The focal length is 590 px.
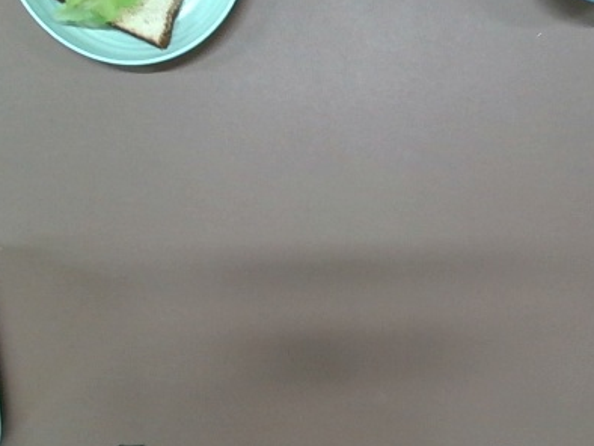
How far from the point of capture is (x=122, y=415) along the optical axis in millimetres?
574

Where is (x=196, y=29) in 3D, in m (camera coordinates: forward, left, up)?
(0.496, 0.081, 0.159)

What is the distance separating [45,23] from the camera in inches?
19.82

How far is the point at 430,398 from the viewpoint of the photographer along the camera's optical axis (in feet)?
1.77

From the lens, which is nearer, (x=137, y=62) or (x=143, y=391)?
(x=137, y=62)

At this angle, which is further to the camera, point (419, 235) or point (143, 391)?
point (143, 391)

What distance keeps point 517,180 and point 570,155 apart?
0.167ft

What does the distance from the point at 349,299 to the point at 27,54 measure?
351 mm

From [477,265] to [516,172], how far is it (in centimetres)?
9.0

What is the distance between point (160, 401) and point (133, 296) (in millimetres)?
106

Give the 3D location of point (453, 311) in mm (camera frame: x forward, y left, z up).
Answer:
(525, -144, -81)

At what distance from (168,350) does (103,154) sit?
0.617 feet

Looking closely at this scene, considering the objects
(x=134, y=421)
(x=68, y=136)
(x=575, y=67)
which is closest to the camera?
(x=575, y=67)

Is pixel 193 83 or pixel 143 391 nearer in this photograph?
pixel 193 83

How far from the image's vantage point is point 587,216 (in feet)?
1.64

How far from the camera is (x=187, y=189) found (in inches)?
21.00

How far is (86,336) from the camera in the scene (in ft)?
1.85

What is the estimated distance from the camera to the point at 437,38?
492 mm

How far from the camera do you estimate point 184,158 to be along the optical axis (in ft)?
1.74

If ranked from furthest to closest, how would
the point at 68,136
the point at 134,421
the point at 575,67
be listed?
1. the point at 134,421
2. the point at 68,136
3. the point at 575,67

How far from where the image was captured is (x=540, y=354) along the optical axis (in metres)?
0.52

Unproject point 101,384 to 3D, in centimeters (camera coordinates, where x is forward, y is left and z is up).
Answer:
(57.1, 18.4, -15.5)

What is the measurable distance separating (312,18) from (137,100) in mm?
167
